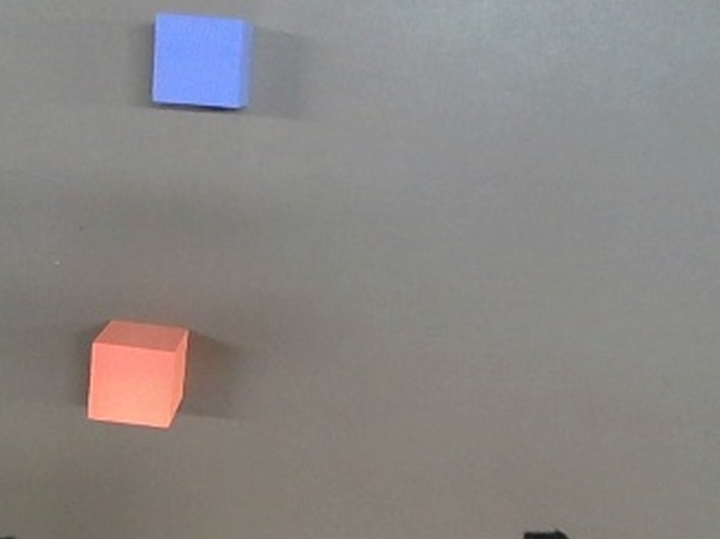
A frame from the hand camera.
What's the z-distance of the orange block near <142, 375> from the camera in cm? About 62.9 cm.
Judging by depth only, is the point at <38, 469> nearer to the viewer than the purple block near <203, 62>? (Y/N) N.
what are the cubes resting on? a plain grey surface
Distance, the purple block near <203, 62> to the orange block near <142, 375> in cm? That's roughly 23.3 cm.
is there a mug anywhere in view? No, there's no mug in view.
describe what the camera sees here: A blue cube and an orange-red cube sit apart on the left side of a plain grey surface, with small dark bits showing at the bottom edge.
